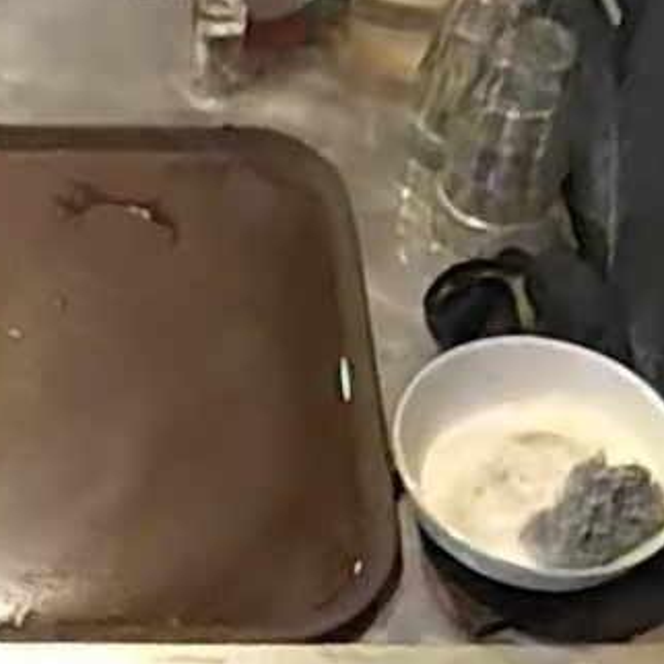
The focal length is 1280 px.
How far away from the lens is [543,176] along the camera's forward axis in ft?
2.696

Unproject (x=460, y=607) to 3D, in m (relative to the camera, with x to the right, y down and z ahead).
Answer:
(0.067, 0.143, 0.674)

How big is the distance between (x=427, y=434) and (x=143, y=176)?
281 millimetres

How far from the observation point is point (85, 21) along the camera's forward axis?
99.2 cm

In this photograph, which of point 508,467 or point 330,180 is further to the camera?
point 330,180

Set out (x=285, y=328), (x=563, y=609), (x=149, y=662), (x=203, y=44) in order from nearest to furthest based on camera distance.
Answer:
(x=149, y=662) → (x=563, y=609) → (x=285, y=328) → (x=203, y=44)

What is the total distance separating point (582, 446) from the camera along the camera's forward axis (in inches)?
27.96

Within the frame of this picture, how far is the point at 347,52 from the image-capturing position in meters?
0.983

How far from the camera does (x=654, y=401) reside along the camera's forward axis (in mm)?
700

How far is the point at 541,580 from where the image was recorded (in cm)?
63.9

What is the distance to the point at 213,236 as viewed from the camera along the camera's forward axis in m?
0.852

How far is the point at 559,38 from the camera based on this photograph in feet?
2.547

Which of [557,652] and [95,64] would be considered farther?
[95,64]

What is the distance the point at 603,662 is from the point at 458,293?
0.256m

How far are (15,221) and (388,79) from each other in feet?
0.976

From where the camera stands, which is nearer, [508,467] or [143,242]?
[508,467]

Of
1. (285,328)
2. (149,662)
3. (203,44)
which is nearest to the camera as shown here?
(149,662)

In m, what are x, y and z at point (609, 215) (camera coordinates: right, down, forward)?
(0.168, -0.071, 0.815)

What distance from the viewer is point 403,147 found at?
886mm

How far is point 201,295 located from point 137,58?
22.8 cm

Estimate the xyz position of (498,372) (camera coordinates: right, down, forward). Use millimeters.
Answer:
(90, 22, 720)

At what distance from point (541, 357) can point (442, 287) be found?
11.1 centimetres
